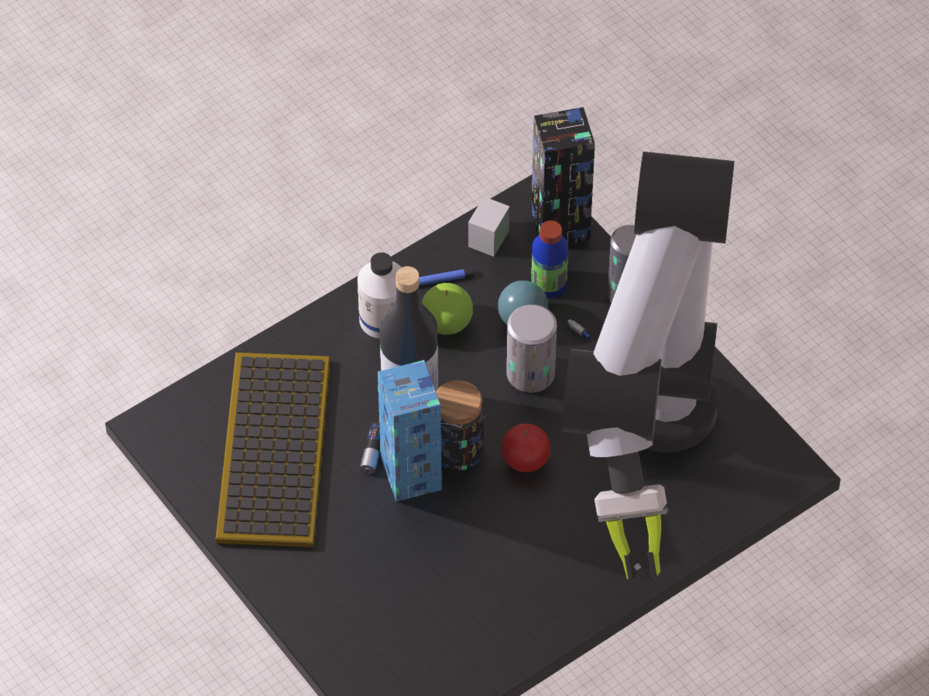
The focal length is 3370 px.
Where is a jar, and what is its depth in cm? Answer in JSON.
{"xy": [461, 424], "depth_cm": 442.8}
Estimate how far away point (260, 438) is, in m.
4.53
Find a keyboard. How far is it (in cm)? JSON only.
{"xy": [273, 450], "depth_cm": 451.8}
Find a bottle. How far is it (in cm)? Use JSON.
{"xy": [376, 291], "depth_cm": 456.1}
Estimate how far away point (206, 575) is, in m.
5.40
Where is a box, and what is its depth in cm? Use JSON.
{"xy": [563, 172], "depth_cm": 459.8}
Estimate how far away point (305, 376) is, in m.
4.58
